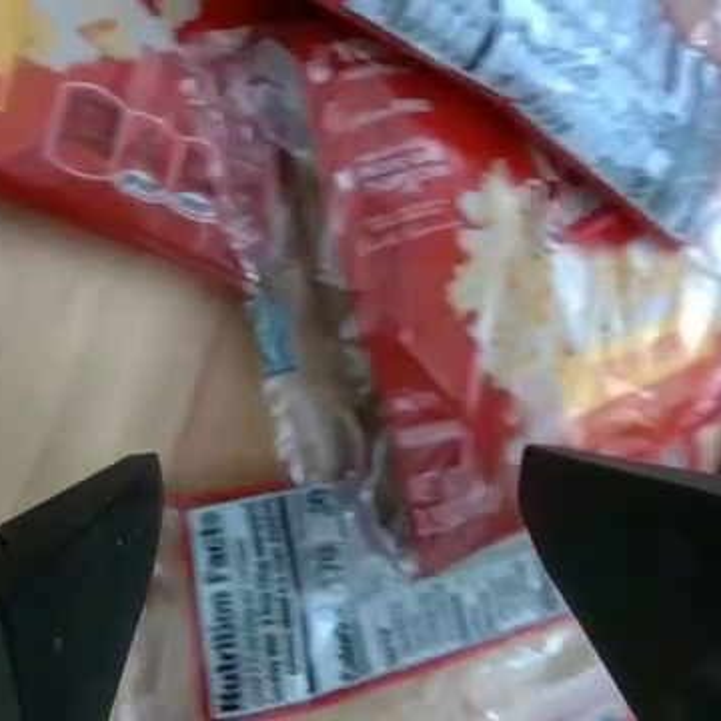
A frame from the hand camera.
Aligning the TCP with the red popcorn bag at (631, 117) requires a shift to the right.
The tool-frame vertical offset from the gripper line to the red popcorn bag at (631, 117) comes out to 59 mm up.
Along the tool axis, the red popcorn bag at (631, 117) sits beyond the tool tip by 59 mm.
